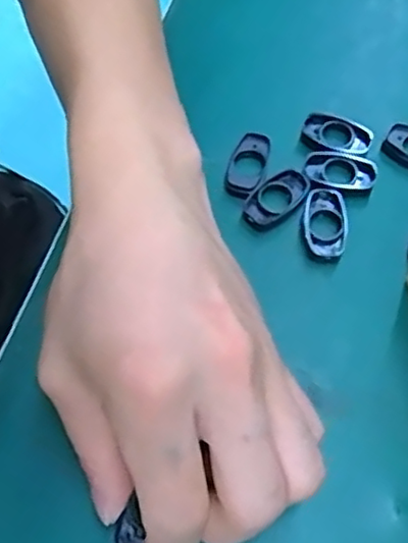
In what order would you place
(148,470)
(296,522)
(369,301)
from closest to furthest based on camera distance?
(148,470) → (296,522) → (369,301)

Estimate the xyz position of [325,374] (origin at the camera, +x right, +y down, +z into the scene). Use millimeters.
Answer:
(49, 41, 270)

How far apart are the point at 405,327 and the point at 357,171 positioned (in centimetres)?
7.3

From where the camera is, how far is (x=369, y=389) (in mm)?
266

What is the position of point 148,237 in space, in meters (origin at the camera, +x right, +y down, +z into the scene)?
(-0.018, -0.011, 0.211)

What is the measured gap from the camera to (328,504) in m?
0.247

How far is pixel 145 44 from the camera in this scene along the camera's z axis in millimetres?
261

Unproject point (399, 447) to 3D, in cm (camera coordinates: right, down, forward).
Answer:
(7.4, 6.6, 25.4)

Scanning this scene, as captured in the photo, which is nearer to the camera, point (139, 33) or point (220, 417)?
point (220, 417)

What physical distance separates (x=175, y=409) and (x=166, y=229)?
60 millimetres

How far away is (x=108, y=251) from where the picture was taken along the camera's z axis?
210 millimetres

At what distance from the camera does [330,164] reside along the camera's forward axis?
11.75 inches

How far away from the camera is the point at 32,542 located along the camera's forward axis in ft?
0.804

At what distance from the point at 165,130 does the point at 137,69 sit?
0.102 ft

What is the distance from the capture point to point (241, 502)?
0.197 m

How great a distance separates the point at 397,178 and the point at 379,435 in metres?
0.118

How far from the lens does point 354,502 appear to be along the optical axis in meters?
0.246

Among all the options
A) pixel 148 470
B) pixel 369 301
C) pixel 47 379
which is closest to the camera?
pixel 148 470

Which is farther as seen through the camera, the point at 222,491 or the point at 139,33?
the point at 139,33

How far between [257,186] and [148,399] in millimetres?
134

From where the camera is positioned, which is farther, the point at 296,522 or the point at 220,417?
the point at 296,522

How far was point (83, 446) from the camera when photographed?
0.223 metres
